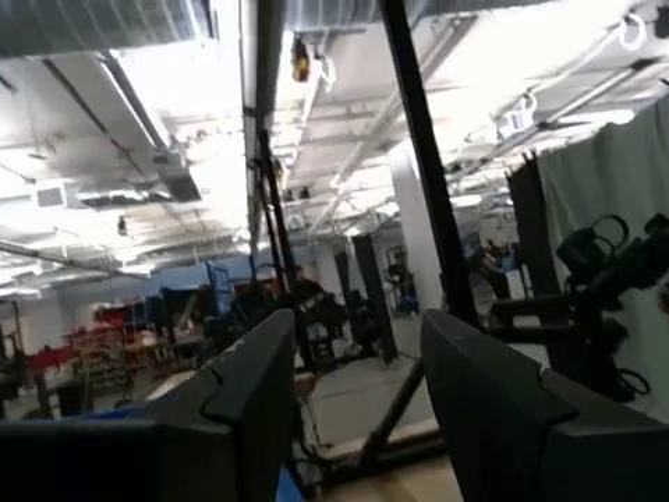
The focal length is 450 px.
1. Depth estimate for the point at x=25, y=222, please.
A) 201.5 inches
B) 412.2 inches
A
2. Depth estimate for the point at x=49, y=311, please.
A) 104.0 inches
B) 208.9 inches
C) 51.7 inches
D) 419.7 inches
B
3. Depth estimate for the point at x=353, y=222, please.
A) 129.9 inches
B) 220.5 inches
B
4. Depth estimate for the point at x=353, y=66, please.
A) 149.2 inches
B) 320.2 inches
A
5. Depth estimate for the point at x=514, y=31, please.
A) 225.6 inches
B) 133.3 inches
B
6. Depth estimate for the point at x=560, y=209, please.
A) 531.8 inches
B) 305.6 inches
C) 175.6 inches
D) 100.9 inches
D
